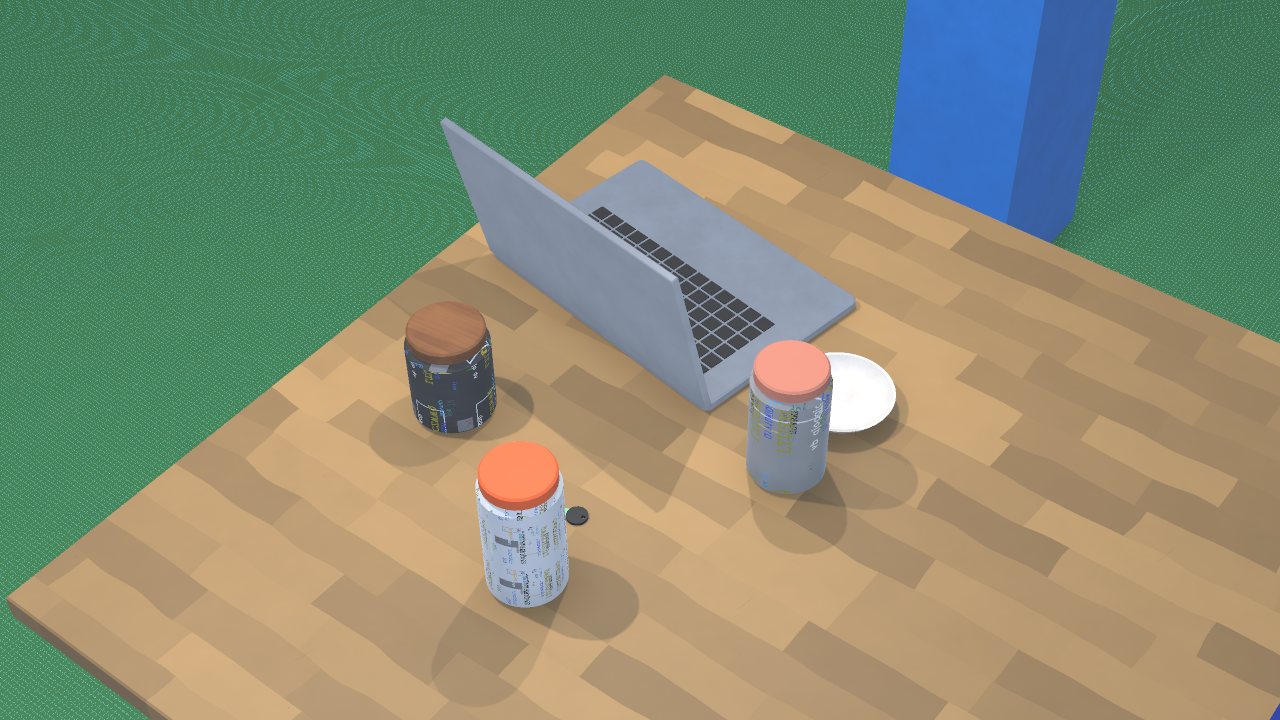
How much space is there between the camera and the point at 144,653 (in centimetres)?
157.5

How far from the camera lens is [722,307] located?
1.86m

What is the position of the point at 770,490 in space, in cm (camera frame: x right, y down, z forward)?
(12.3, 12.3, 169.1)

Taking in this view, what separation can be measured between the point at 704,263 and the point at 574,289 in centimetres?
16.9

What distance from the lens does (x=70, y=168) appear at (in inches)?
135.12

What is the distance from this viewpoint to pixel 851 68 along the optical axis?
3.63 meters

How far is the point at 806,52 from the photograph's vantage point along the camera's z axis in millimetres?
3672

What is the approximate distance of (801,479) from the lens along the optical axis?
1.68m

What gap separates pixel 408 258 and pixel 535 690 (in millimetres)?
1786

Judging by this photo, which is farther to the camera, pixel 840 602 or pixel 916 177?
pixel 916 177

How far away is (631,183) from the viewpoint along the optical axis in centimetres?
201.1

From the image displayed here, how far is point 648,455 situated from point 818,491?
16.8cm

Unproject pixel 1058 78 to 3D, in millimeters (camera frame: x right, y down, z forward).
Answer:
(673, -452, 2879)

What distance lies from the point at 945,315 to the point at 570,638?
55.9 centimetres

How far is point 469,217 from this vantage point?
3.31 metres

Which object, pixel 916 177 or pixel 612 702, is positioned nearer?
pixel 612 702

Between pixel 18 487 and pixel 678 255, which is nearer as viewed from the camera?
pixel 678 255
